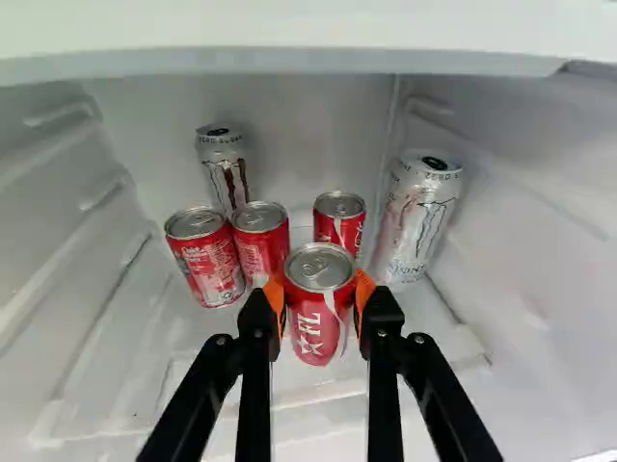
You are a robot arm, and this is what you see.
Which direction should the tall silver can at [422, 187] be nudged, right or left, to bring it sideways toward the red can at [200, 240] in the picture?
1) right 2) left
2)
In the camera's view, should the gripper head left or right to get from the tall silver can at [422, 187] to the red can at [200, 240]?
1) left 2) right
1)
